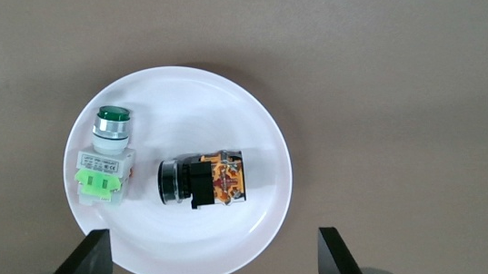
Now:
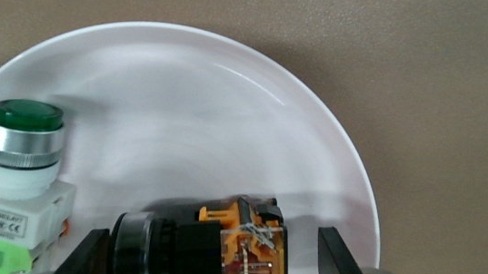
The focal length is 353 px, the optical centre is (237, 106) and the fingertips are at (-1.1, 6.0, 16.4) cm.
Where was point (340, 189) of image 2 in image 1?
[272, 146]
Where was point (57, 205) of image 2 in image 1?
[129, 158]
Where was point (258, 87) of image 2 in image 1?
[228, 94]
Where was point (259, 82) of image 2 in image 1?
[228, 91]
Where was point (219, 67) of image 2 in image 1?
[208, 85]
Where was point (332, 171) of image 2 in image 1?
[268, 137]
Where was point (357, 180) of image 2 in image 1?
[279, 140]
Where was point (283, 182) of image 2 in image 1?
[243, 142]
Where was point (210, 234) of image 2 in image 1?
[206, 166]
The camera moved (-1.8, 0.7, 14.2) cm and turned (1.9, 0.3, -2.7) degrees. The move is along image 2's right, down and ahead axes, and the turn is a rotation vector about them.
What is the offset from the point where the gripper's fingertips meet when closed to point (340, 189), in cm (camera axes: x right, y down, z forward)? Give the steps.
In image 1: (272, 146)
Lens distortion: small
Without the rotation = (272, 146) rotated by (-1.9, -0.3, 2.7) degrees = (268, 159)
Disparity in x = 268 − 340 = -72 px
Pixels from centre = 268 − 237 = 31 px
Depth = (focal length × move right − pixels from centre × move ahead) / disparity = (353 × (-1.8) − 31 × 14.2) / (-72) = (-635.4 − 440.2) / (-72) = -1075.6 / (-72) = 14.9 cm
Right of the camera = (x − centre x) × depth / focal length = (340 − 237) × 14.9 / 353 = 4.3 cm
Down from the camera = (y − centre y) × depth / focal length = (189 − 106) × 14.9 / 353 = 3.5 cm
Offset = (right, down, depth) − fingertips = (4.3, 3.5, 14.9) − (-1.1, 6.0, 16.4) = (5.4, -2.5, -1.5) cm
Between the fingers? no
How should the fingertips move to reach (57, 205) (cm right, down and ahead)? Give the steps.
In image 1: (129, 158)
Lens distortion: small
Without the rotation = (129, 158) rotated by (-1.9, -0.3, 2.7) degrees = (124, 165)
Disparity in x = 124 − 57 = 67 px
Pixels from centre = 124 − 237 = -113 px
Depth = (focal length × move right − pixels from centre × move ahead) / disparity = (353 × (-1.8) − (-113) × 14.2) / 67 = (-635.4 − (-1604.6)) / 67 = 969.2 / 67 = 14.5 cm
Right of the camera = (x − centre x) × depth / focal length = (57 − 237) × 14.5 / 353 = -7.4 cm
Down from the camera = (y − centre y) × depth / focal length = (205 − 106) × 14.5 / 353 = 4.1 cm
Offset = (right, down, depth) − fingertips = (-7.4, 4.1, 14.5) − (-1.1, 6.0, 16.4) = (-6.3, -1.9, -1.9) cm
Between the fingers? no
